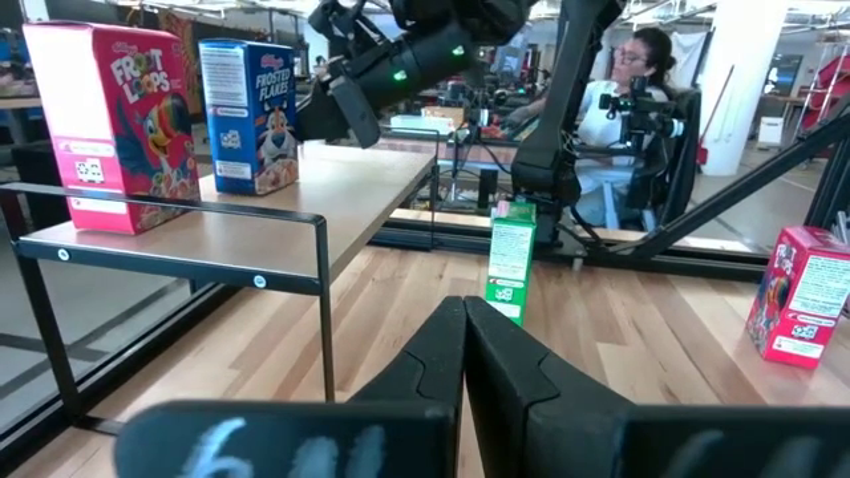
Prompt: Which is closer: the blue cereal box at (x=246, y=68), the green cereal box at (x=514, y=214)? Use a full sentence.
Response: The blue cereal box at (x=246, y=68) and the green cereal box at (x=514, y=214) differ in depth, and the closer of them is the blue cereal box.

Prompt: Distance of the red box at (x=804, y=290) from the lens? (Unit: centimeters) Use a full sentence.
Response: Seen from the camera, the red box at (x=804, y=290) lies at a depth of 39.7 centimeters.

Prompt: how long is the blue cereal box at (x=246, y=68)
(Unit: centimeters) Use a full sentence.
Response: The estimate for the length of the blue cereal box at (x=246, y=68) is 12.1 centimeters.

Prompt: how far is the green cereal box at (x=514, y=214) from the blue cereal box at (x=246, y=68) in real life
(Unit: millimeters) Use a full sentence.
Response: distance from the blue cereal box at (x=246, y=68) to the green cereal box at (x=514, y=214) is roughly 278 millimeters

